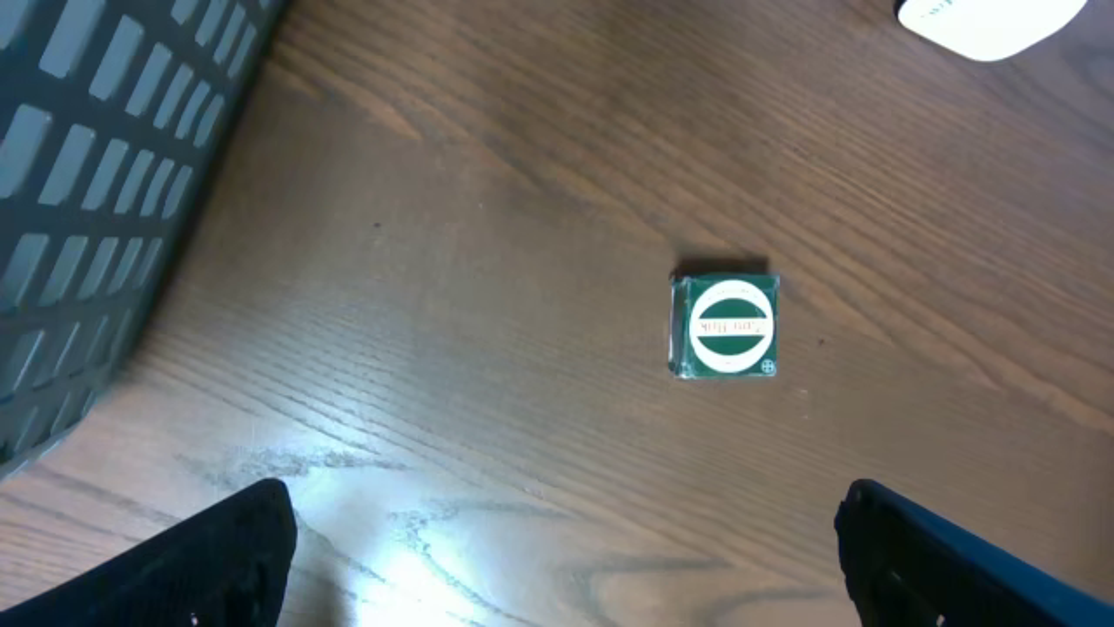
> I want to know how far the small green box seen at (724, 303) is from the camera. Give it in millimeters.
342mm.
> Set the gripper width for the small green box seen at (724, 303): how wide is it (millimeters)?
67mm.
